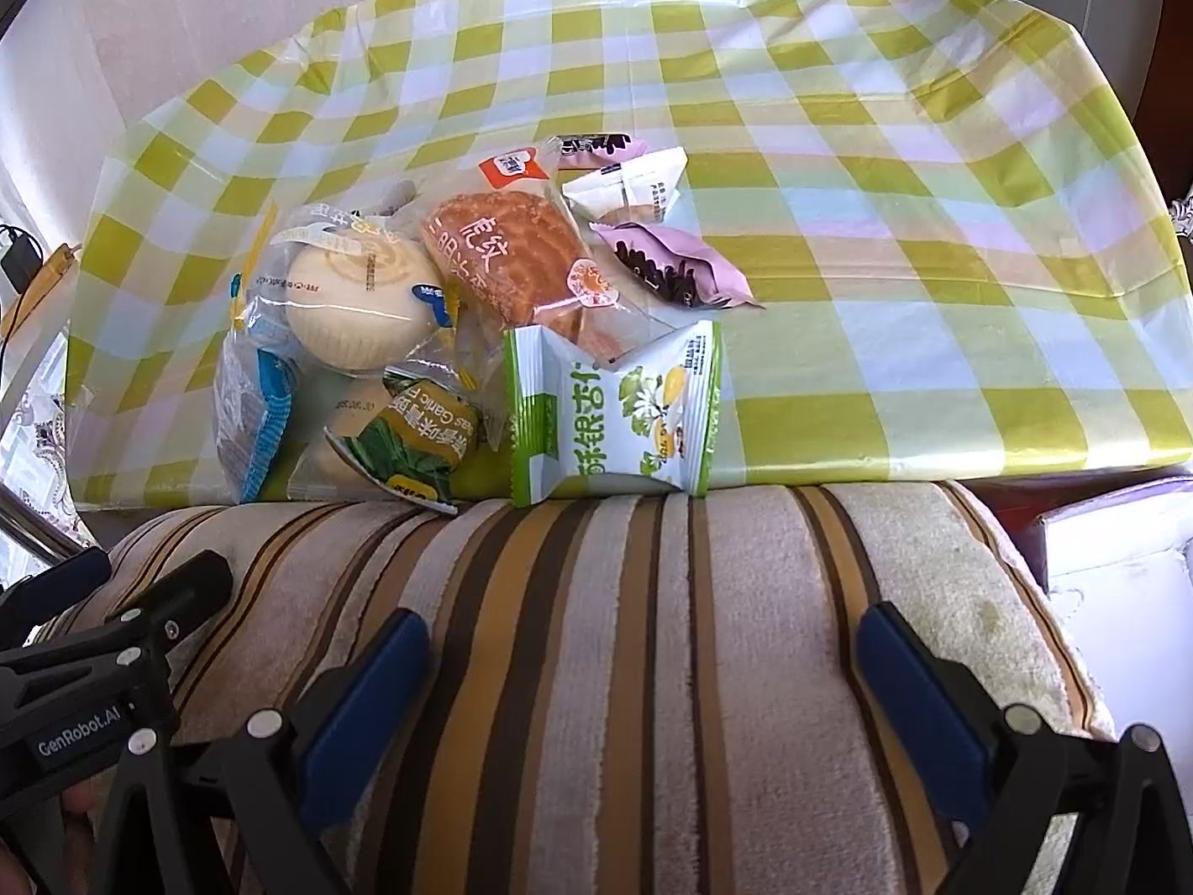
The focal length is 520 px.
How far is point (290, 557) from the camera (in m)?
0.13
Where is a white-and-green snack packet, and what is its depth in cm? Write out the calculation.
Position in the image: (629, 425)
Endpoints: (511, 416), (719, 405)
Size in the image = √((719 − 511)² + (416 − 405)²) = 208 px
Physical size ≈ 6.8 cm
Distance from the camera = focal length × physical size / size in the image = 520 × 6.8 / 208 = 17.0 cm
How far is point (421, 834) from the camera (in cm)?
7.0
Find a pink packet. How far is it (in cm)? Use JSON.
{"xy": [667, 258], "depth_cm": 21.7}
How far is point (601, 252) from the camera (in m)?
0.25
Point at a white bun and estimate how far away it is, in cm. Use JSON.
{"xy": [354, 315], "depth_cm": 16.3}
